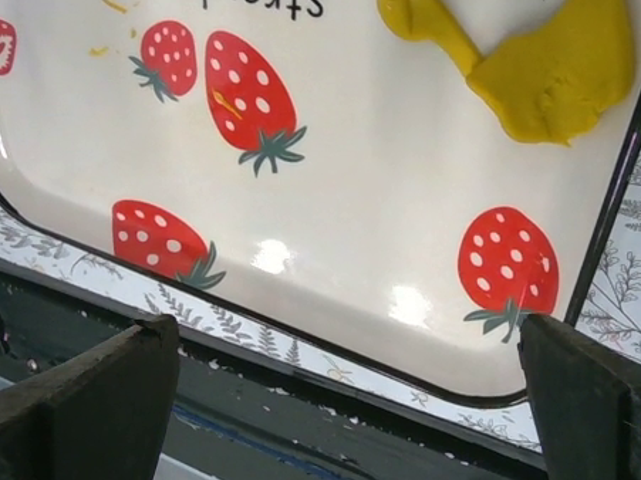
Tell me how far into the scene point (182, 91) sits, measured from the camera.
Approximately 11.5 inches.

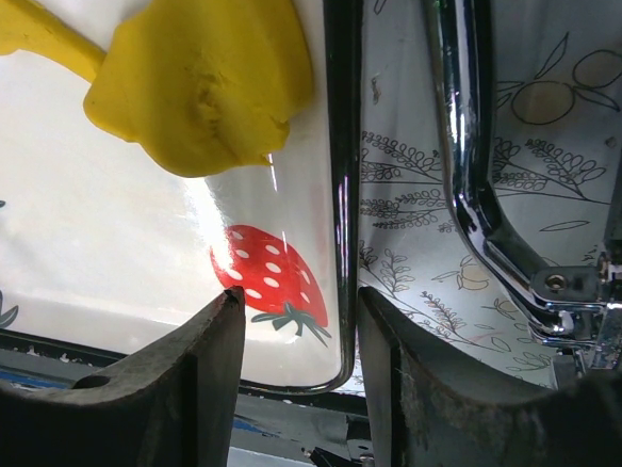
Tell me how far into the scene point (208, 108) sits, measured from the camera.
Approximately 3.9 inches.

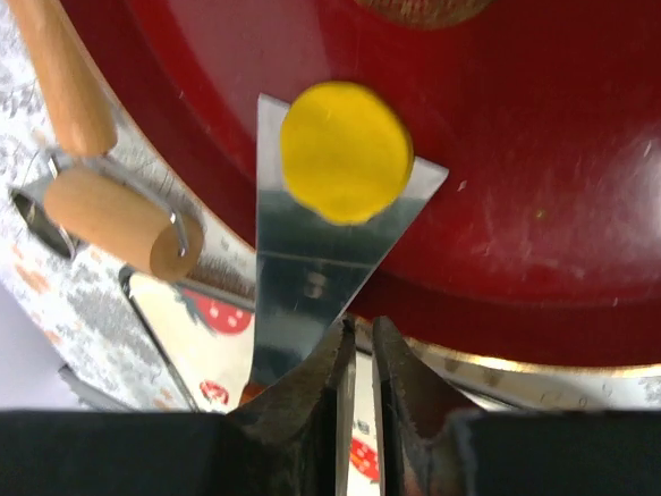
Tell me how far into the scene point (155, 361) sits, measured from the camera.
Approximately 19.9 inches.

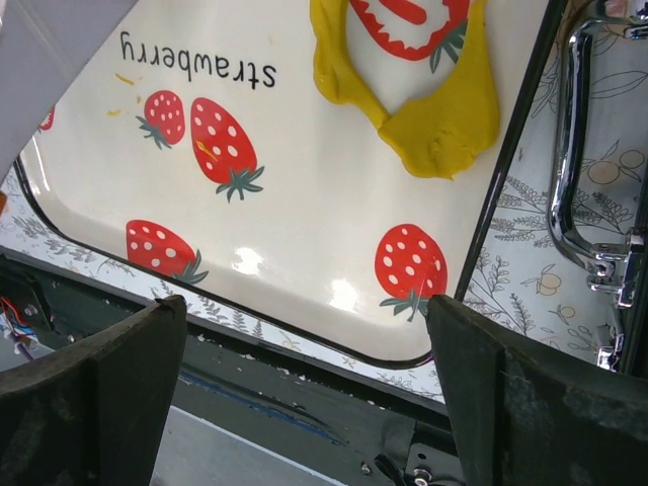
Tell me how far into the scene point (537, 313) sits, measured from the camera.
Approximately 9.3 inches.

